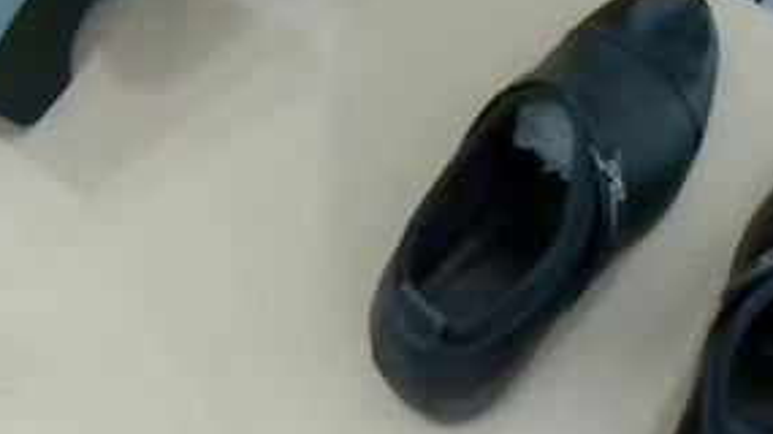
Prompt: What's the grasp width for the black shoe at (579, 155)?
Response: 8.4 centimetres

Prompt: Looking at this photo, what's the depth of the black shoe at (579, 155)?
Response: 40.3 centimetres

